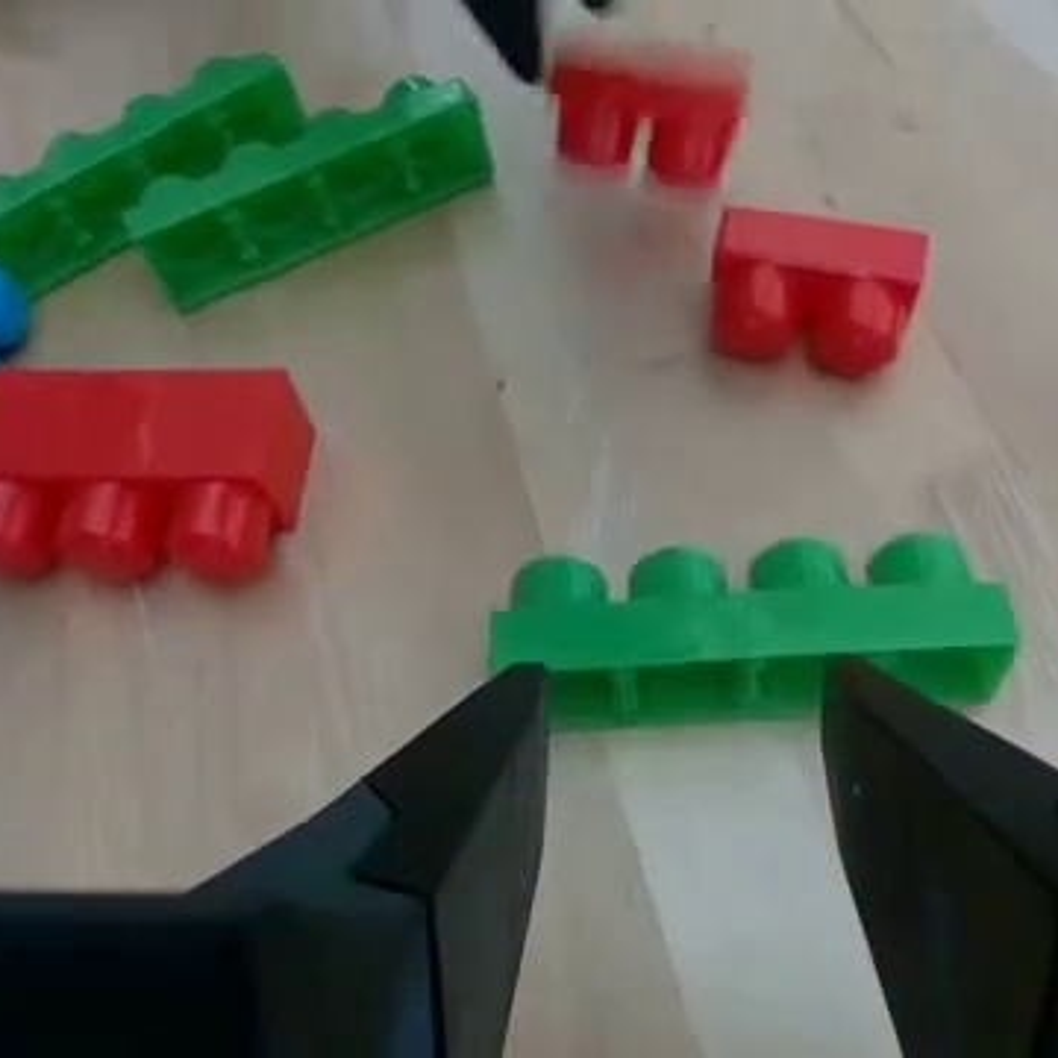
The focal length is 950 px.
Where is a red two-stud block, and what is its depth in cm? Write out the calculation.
Position in the image: (671, 86)
Edge pixels: (558, 111), (737, 118)
Span in pixels = √((737 − 558)² + (118 − 111)²) = 179 px
True span ≈ 5.4 cm
Distance from the camera = focal length × true span ÷ span in pixels = 950 × 5.4 ÷ 179 = 28.7 cm
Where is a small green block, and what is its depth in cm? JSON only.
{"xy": [39, 218], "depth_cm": 32.5}
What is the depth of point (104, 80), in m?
0.403
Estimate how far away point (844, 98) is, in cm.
36.9
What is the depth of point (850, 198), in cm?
34.2
